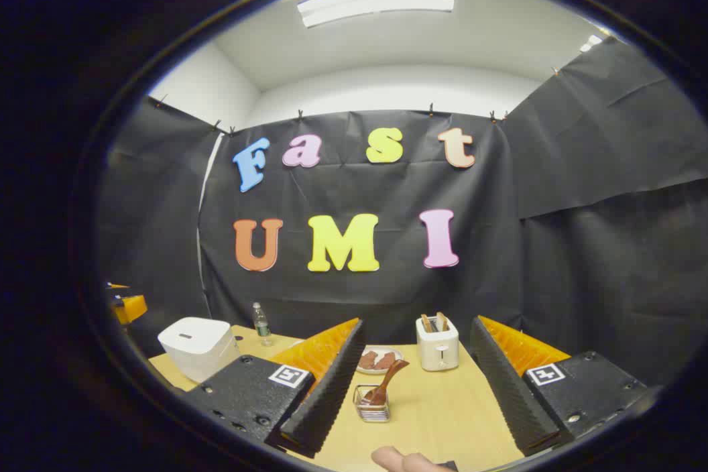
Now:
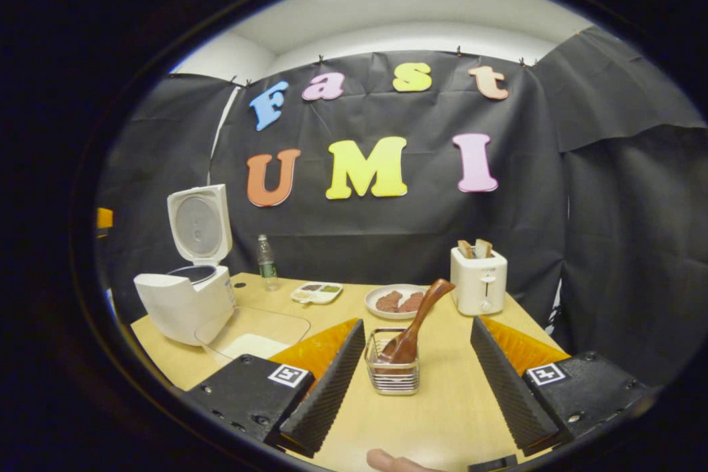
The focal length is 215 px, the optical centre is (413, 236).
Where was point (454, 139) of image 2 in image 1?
[421, 216]
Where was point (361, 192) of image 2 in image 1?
[339, 266]
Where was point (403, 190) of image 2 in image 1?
[375, 266]
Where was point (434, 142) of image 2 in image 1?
[404, 218]
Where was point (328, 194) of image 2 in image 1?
[309, 267]
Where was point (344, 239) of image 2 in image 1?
[325, 305]
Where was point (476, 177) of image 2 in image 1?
[440, 253]
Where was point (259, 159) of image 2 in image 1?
[244, 224]
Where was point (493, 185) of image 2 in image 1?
[454, 260]
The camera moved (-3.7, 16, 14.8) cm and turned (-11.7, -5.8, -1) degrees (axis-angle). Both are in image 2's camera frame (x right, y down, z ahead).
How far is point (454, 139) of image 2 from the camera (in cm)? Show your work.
In image 1: (421, 216)
Lens distortion: too large to triangulate
Depth: about 85.5 cm
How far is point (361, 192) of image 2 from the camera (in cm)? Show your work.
In image 1: (339, 266)
Lens distortion: too large to triangulate
Depth: about 88.2 cm
